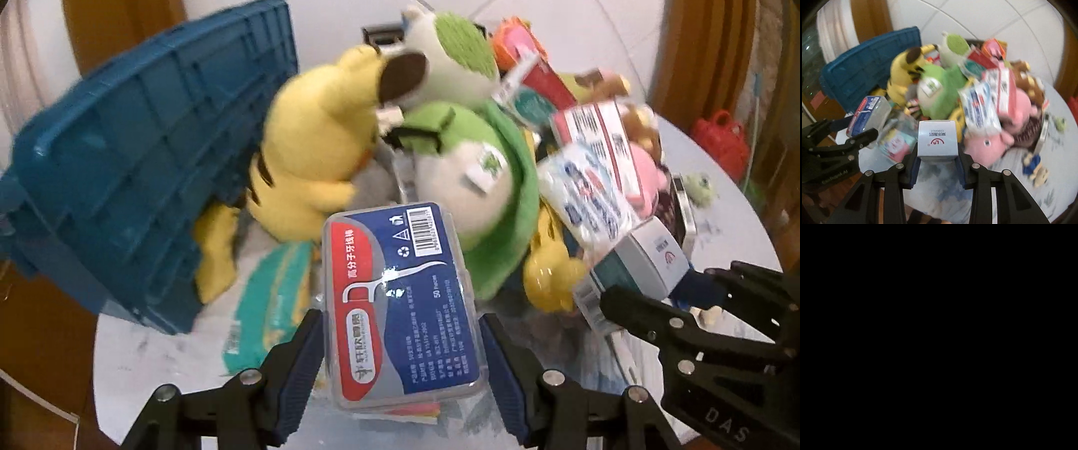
The 3D distance between pixel (1015,142) and the small white tablet carton located at (937,139) comes to 10.1 inches.
Of pixel (933,181) and the small white tablet carton located at (937,139), the one sitting further away is pixel (933,181).
The depth of pixel (871,129) is 5.5 inches.
The real-world distance between pixel (871,129) and pixel (972,180) is approximately 5.9 inches.
